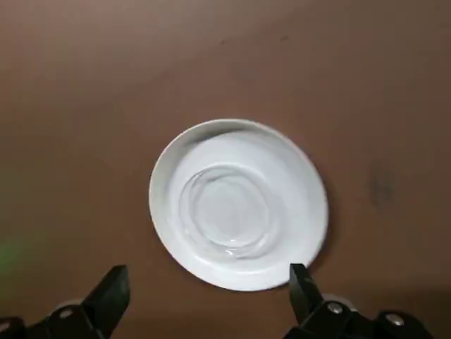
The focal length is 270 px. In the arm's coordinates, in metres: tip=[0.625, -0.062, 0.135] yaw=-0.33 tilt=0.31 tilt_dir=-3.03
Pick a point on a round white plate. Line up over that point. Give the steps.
Round white plate: pixel (238, 200)
Spot straight below the gripper: (254, 194)
Error right in the picture ≈ -0.017 m
Error up in the picture ≈ -0.009 m
Picture right, in the arm's axes = (cos(yaw), sin(yaw)) = (cos(-0.33), sin(-0.33)) = (0.946, -0.324)
Picture up, in the arm's axes = (-sin(yaw), cos(yaw)) = (0.324, 0.946)
Move = error right * picture right + error up * picture up = -0.017 * (0.946, -0.324) + (-0.009) * (0.324, 0.946) = (-0.019, -0.003) m
New position = tip + move = (0.625, -0.062) + (-0.019, -0.003) = (0.606, -0.065) m
Length of the move = sqrt((-0.019)^2 + (-0.003)^2) = 0.019 m
Lined up already (within 0.02 m)? 0.019 < 0.02, so yes
